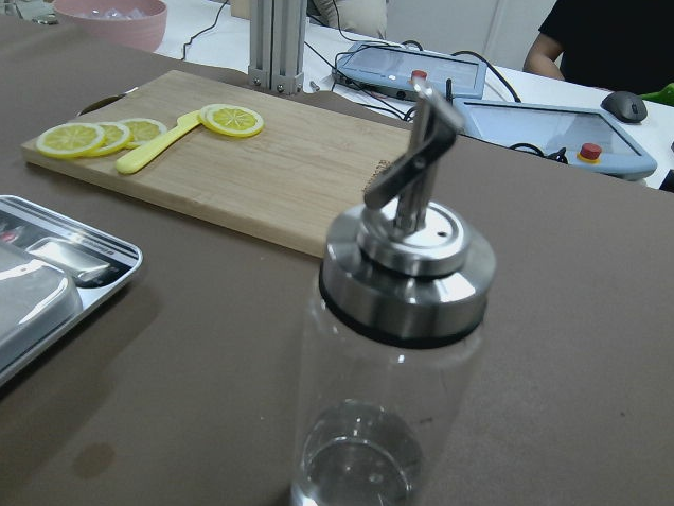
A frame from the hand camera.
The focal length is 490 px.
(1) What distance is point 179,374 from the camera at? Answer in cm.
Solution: Approximately 29.4 centimeters.
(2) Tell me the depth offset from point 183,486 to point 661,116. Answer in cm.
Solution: Approximately 78.4 centimeters.
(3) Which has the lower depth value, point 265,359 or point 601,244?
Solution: Point 265,359.
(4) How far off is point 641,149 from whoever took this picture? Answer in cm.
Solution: Approximately 80.4 centimeters.
